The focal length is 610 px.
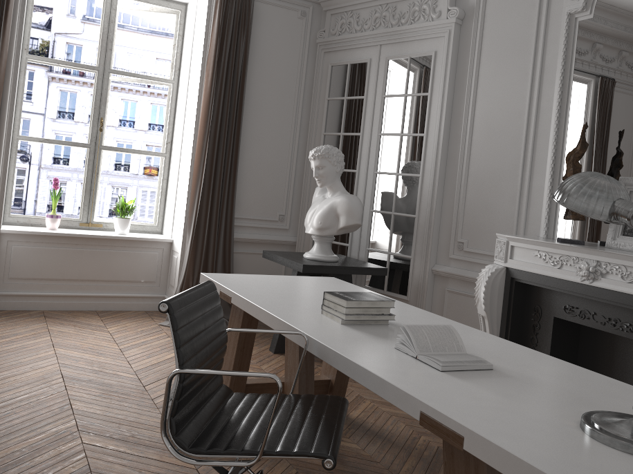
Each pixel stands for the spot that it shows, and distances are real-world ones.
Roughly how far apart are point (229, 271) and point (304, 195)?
103 cm

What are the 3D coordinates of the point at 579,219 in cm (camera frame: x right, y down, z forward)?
(158, -11, 371)

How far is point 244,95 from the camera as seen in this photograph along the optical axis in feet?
18.3

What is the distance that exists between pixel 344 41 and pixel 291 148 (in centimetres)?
114

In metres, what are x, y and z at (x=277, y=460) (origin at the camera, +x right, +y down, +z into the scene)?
(-0.19, 1.06, 3.02)

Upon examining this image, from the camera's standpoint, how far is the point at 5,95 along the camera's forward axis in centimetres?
465

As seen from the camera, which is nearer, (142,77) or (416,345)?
(416,345)

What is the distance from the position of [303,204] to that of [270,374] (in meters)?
4.19

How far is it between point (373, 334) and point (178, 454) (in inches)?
37.5

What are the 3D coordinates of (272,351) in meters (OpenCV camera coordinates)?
(-0.34, 0.89, 4.86)

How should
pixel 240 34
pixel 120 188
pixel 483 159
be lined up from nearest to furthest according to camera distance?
pixel 483 159, pixel 240 34, pixel 120 188

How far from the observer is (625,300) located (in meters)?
3.24

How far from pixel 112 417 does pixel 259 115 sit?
3256 millimetres

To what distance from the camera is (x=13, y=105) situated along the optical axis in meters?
4.74

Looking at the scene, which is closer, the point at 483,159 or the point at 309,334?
the point at 309,334

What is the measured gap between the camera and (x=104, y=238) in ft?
18.0

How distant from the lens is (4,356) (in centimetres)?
404

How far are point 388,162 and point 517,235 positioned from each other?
4.65 feet

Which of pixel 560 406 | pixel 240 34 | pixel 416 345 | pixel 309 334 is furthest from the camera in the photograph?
pixel 240 34

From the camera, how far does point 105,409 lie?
3.38 m

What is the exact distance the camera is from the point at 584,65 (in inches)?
155

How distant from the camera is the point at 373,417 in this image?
3.73 meters

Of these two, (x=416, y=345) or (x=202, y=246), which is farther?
(x=202, y=246)
